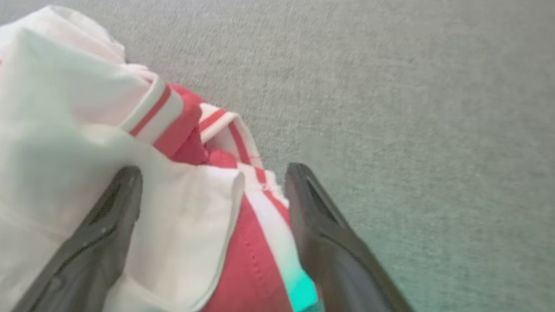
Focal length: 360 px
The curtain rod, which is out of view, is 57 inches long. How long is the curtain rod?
The curtain rod is 57 inches long.
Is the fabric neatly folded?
No, the fabric is crumpled.
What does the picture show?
A crumpled red and white piece of fabric lies on a plain grey surface, with two dark gripper fingers in front of it.
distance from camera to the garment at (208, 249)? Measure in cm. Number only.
9.8
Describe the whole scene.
A bunched-up red and white cloth with striped edging fills the left side of the view, with a small patch of turquoise near the bottom. Two dark, blurry gripper fingers reach up from the bottom edge. The rest of the view is a plain grey surface.
